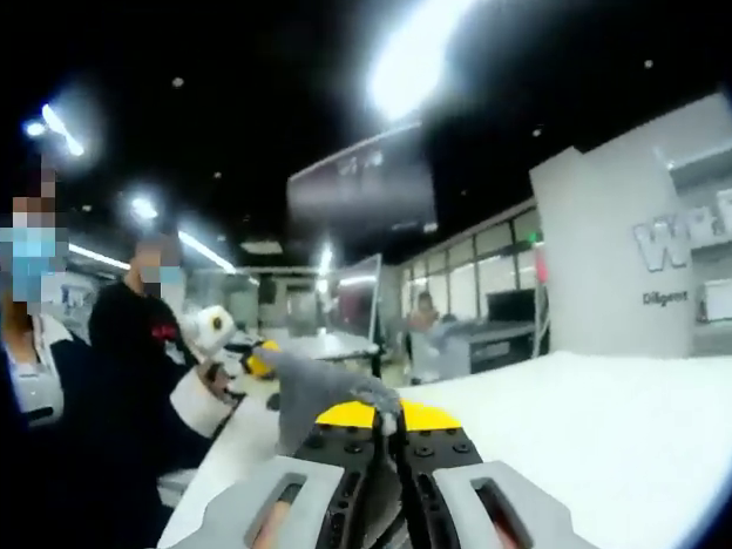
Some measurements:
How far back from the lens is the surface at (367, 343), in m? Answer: 0.635 meters
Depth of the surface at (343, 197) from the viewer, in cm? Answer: 78.1 centimeters
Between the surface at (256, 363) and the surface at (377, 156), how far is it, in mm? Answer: 658 millimeters
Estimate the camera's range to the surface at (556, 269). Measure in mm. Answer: 2145 millimeters
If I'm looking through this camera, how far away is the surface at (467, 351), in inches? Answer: 81.0 inches
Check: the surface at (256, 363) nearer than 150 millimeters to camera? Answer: no
